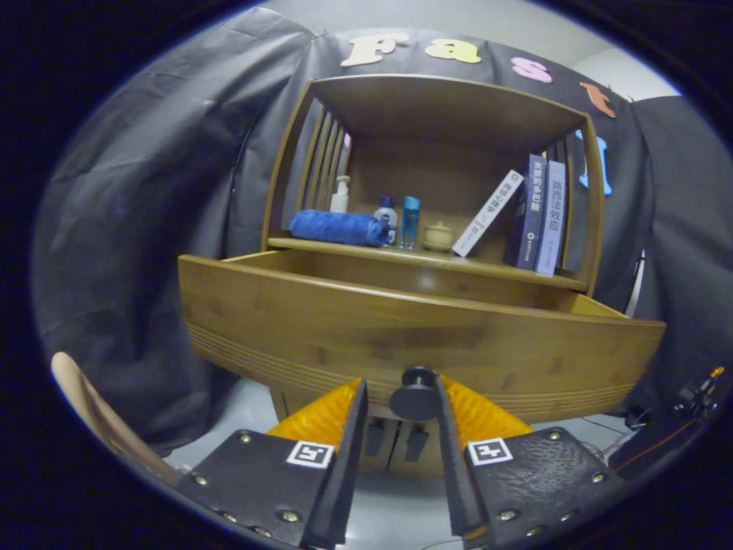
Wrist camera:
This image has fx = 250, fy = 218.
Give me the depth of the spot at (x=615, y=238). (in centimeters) About 52.6 cm.
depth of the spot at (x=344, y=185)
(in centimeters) About 59.5 cm.
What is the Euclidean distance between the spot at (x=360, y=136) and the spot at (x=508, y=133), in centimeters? About 41.1 cm.
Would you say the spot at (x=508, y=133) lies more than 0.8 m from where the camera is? No.
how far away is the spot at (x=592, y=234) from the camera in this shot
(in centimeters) About 26.9 cm.
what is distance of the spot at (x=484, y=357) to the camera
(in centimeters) About 13.9 cm.
